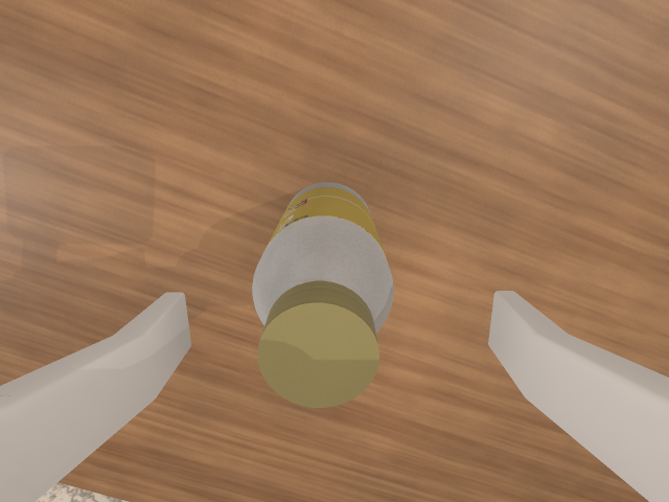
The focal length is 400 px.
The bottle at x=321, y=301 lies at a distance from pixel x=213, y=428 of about 8 inches.
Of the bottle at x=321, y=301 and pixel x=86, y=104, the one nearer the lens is the bottle at x=321, y=301.
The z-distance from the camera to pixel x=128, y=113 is 8 inches.
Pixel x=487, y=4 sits 7 inches from the camera.
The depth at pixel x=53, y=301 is 9 inches.
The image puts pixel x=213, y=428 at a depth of 10 inches.
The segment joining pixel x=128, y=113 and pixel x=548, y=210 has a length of 9 inches.
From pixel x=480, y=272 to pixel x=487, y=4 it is 5 inches.
